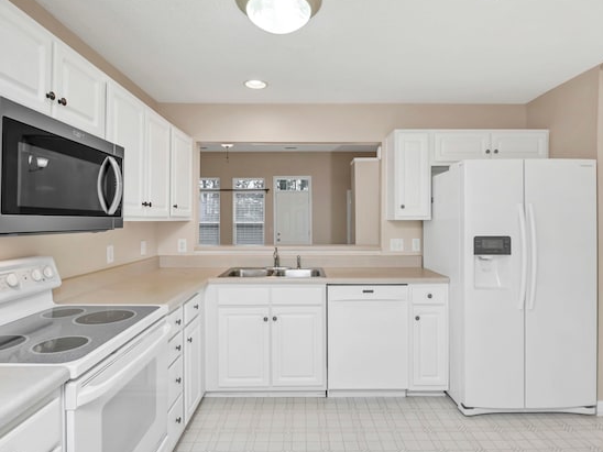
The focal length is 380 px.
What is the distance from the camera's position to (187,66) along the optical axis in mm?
2538

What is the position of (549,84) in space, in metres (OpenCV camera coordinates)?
(1.86, -1.06, 2.85)

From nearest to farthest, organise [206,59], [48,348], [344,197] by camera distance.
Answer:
1. [48,348]
2. [206,59]
3. [344,197]

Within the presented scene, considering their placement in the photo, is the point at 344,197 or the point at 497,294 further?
the point at 344,197

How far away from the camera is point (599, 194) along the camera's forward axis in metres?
2.51

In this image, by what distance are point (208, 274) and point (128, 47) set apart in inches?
65.2

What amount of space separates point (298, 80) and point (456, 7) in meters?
1.21

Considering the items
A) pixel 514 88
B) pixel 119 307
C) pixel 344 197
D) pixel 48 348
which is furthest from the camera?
pixel 344 197

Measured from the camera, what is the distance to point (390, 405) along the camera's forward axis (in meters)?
2.65

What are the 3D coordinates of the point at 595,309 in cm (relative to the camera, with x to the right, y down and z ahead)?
(192, 55, 248)

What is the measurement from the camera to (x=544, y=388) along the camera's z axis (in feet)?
8.06

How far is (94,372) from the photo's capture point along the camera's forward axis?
1.20m

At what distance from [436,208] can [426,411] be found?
4.82 feet

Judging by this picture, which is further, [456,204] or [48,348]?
[456,204]

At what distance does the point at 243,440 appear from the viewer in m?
2.22

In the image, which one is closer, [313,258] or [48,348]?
[48,348]

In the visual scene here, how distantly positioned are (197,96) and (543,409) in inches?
134

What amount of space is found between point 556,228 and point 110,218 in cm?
263

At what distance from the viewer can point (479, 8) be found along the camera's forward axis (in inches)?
73.4

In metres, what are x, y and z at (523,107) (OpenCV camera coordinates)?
(1.95, -1.04, 3.33)

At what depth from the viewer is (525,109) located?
3329 mm

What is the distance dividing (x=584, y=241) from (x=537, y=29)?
1.36m

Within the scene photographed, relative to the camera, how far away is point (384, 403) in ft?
8.80
